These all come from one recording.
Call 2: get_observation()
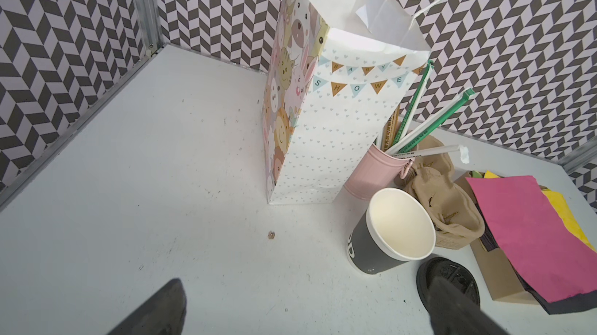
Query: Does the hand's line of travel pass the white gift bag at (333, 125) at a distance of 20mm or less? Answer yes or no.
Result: no
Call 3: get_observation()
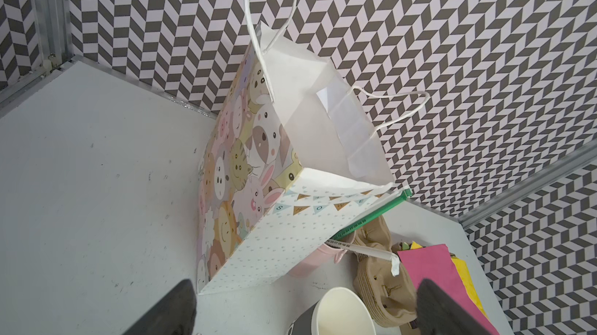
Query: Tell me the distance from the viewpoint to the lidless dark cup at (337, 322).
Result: about 338mm
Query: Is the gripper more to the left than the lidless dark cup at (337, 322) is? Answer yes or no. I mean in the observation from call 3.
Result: yes
